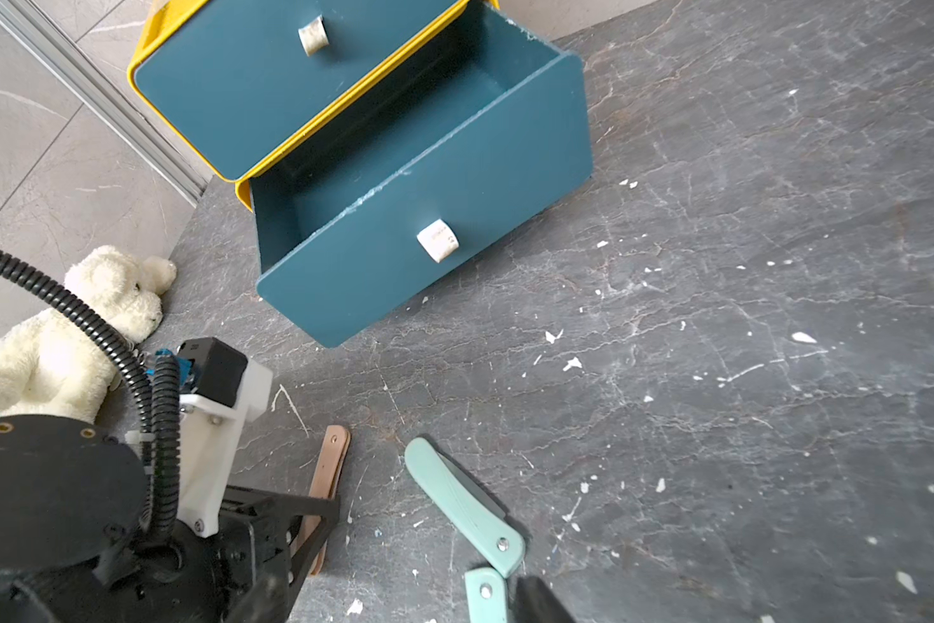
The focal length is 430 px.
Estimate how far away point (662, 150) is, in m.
0.318
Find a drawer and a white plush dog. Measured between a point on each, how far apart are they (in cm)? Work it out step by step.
Drawer: pixel (462, 146), depth ≈ 22.7 cm
White plush dog: pixel (42, 371), depth ≈ 47.7 cm
Gap in the image plane ≈ 45.0 cm
Depth gap = 47.7 - 22.7 = 25.0 cm
Total distance = √(gap in the image plane² + depth gap²) = √(45.0² + 25.0²) = 51.5 cm
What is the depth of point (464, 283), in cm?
34.9
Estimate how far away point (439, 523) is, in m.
0.270
